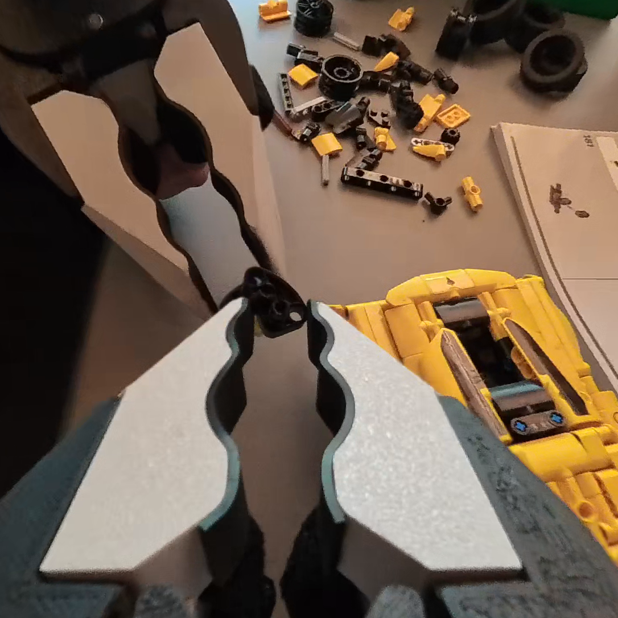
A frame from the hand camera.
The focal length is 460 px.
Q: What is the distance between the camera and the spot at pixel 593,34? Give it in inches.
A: 18.0
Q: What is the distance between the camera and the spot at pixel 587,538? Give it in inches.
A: 2.6
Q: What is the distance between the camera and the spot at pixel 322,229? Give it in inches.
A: 11.7
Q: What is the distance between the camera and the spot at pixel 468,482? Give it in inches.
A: 2.9
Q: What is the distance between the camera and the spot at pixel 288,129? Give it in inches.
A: 13.1
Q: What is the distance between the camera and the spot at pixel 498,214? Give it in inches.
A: 12.8
